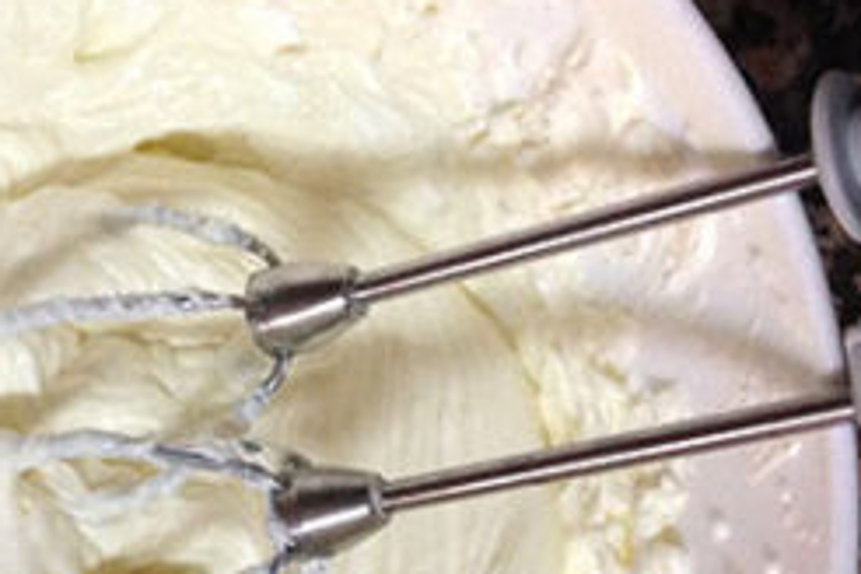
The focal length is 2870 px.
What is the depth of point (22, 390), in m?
0.475
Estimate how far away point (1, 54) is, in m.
0.479
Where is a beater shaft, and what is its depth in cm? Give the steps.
Location: (376, 502)
Edges: (278, 516), (852, 404)
Apparent span = √((852 - 278)² + (516 - 404)²) = 585 px
True span ≈ 8.3 cm
Depth = focal length · true span / apparent span = 2870 · 8.3 / 585 = 40.7 cm
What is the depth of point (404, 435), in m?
0.465
